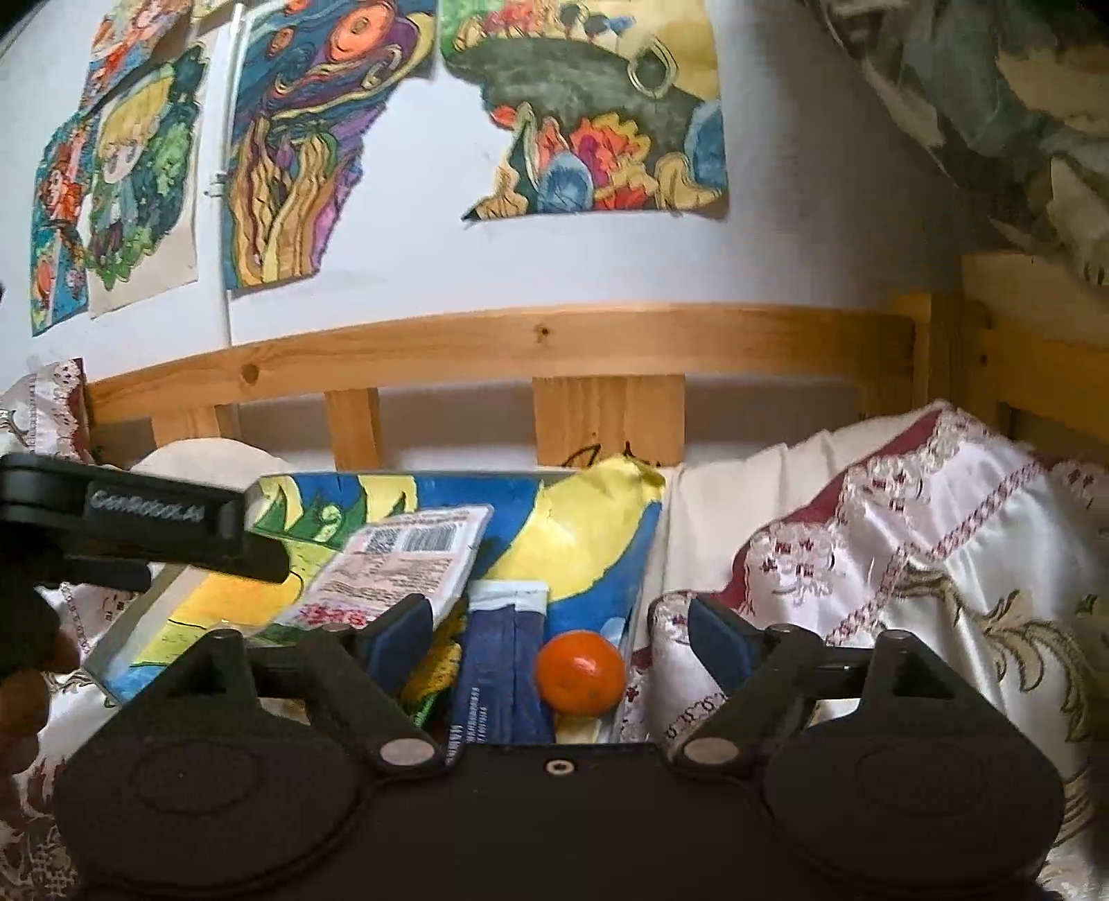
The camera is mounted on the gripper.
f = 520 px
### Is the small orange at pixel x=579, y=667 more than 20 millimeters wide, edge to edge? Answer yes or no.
yes

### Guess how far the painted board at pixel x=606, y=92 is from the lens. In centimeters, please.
Depth: 37.0 centimeters.

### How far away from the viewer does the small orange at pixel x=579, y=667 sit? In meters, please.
Looks like 0.177 meters.

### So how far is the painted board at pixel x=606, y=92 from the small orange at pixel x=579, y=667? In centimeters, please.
Close to 45.8 centimeters.

